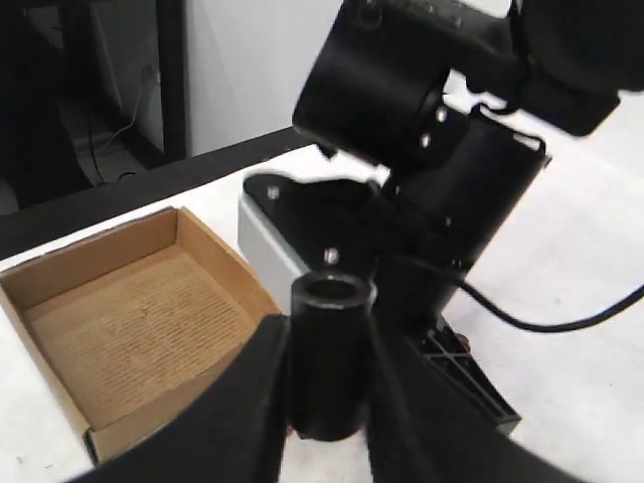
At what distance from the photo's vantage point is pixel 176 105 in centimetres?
152.9

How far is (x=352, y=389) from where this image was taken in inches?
4.09

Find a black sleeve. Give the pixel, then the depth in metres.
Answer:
(330,362), 0.101 metres

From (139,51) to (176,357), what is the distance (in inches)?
59.22

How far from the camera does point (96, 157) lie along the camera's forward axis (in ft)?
5.988

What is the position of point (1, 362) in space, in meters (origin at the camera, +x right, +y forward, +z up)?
(-0.229, 0.358, -0.102)

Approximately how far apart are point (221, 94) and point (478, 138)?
1.269 metres

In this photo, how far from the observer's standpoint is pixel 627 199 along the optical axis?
626mm

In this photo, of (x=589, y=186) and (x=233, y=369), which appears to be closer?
(x=233, y=369)

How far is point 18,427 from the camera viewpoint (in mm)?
324

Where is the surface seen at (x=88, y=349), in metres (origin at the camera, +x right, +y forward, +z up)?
(-0.175, 0.373, -0.097)

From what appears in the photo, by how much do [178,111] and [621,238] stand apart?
51.46 inches

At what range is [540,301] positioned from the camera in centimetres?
47.1

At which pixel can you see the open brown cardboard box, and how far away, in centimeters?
(91, 262), 41.7 centimeters

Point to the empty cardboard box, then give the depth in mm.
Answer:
(120, 331), 389 mm

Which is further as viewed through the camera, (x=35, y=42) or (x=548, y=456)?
(x=35, y=42)

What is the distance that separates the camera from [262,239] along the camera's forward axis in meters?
0.180

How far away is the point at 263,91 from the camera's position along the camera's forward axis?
1.232m

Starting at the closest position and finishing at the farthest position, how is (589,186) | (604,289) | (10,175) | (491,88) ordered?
(491,88)
(604,289)
(589,186)
(10,175)

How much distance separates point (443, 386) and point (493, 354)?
36.2cm
